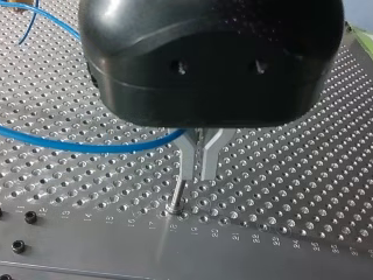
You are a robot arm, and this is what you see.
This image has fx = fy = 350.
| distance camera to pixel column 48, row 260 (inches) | 11.0 |
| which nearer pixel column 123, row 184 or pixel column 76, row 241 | pixel column 76, row 241 |
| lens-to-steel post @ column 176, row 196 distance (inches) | 13.2 |
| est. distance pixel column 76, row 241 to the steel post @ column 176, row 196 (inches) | 3.9 |
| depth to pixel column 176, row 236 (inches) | 12.8 |
